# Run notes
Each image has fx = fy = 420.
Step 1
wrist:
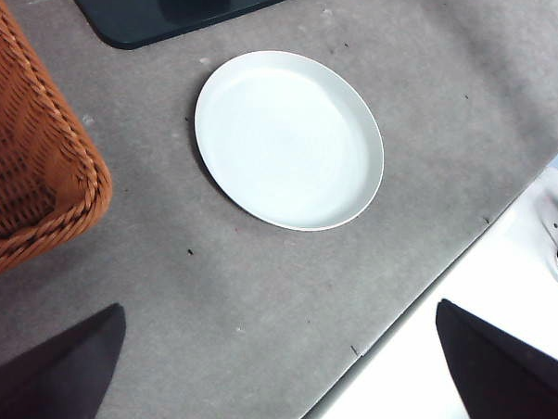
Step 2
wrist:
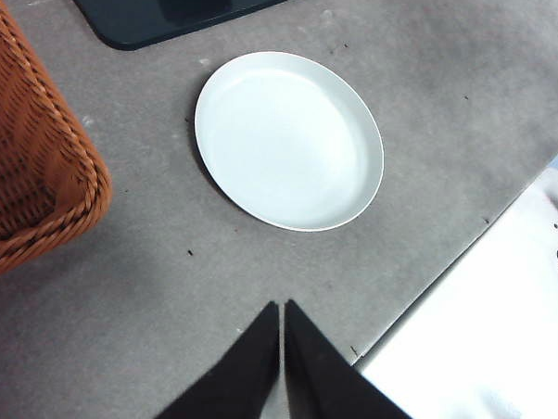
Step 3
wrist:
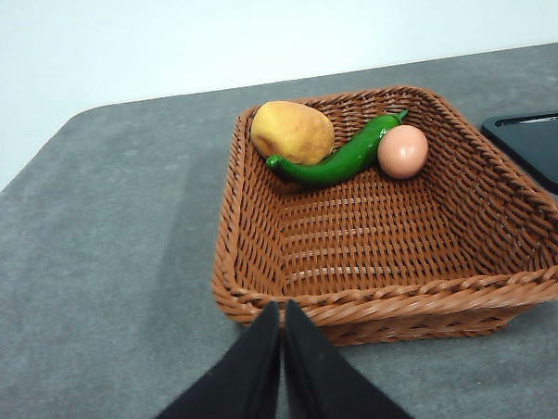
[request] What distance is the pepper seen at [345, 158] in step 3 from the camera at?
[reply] 37.7 cm
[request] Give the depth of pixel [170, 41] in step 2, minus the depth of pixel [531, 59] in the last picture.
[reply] -24.6 cm
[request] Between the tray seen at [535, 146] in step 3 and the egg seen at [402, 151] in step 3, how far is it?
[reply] 16.0 cm
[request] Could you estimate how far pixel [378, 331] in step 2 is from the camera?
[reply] 36.9 cm
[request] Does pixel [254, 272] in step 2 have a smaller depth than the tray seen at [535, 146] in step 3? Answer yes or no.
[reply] yes
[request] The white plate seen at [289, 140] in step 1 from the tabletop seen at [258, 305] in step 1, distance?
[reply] 16.1 cm
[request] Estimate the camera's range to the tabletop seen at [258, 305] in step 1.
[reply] 34.2 cm
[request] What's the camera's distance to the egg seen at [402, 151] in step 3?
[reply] 35.6 cm
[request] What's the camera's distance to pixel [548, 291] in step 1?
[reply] 45.3 cm
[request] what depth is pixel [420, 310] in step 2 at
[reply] 39.1 cm
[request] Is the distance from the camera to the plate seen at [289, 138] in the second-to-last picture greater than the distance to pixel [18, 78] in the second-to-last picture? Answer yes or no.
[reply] yes
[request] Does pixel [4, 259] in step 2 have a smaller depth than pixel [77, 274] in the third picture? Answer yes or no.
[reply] yes
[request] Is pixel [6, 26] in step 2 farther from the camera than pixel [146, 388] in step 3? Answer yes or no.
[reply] yes
